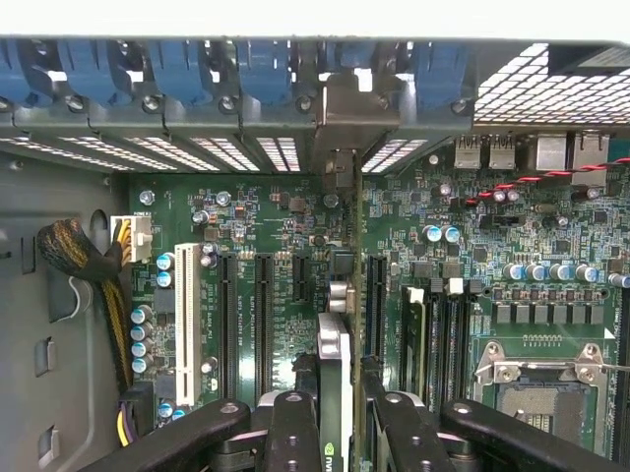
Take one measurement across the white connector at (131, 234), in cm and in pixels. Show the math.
Actual size ≈ 2.2 cm
Opposite edges: (131, 215), (131, 261)
Size in the image = 261 - 215 = 46 px
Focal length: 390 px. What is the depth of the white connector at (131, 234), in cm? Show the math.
Distance from the camera = focal length · actual size / size in the image = 390 · 2.2 / 46 = 18.7 cm
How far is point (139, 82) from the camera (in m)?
0.100
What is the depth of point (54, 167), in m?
0.160
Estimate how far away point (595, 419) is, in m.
0.219
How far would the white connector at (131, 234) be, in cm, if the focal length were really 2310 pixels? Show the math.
Distance from the camera = focal length · actual size / size in the image = 2310 · 2.2 / 46 = 110.5 cm
